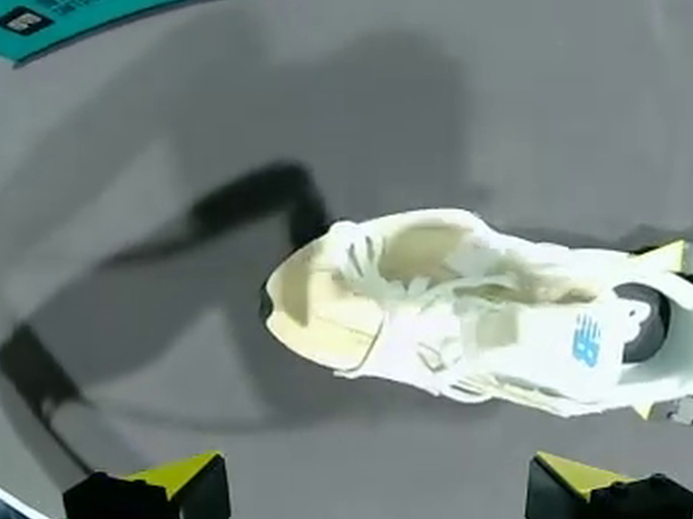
Operator: If you stretched a string from the spot at (330,241) straight to the spot at (245,441), how long would it be? Roughly is fine. Use a full sentence.
Robot: The straight-line distance between the spot at (330,241) and the spot at (245,441) is 8 inches.
Operator: If you stretched a string from the spot at (628,251) straight to the spot at (603,111), how long would it be? Roughly is fine. Use a full sentence.
Robot: The straight-line distance between the spot at (628,251) and the spot at (603,111) is 4 inches.
Operator: If you stretched a string from the spot at (218,206) straight to the spot at (464,30), how long would it be? Roughly is fine. Use a full sentence.
Robot: The straight-line distance between the spot at (218,206) and the spot at (464,30) is 9 inches.
Operator: Give me the depth of the spot at (603,111). Roughly is fine. Use a full sentence.
Robot: In this image, the depth of the spot at (603,111) is roughly 10 inches.
Operator: Give me the range from the camera to the spot at (218,206). Roughly is fine. Use a full sentence.
Robot: In camera coordinates, the spot at (218,206) has a depth of 12 inches.
Operator: I'm trying to tell which is farther from the camera, the spot at (330,241) or the spot at (245,441). Use a full sentence.
Robot: Seen from the camera, of the spot at (330,241) and the spot at (245,441) the further one is the spot at (245,441).
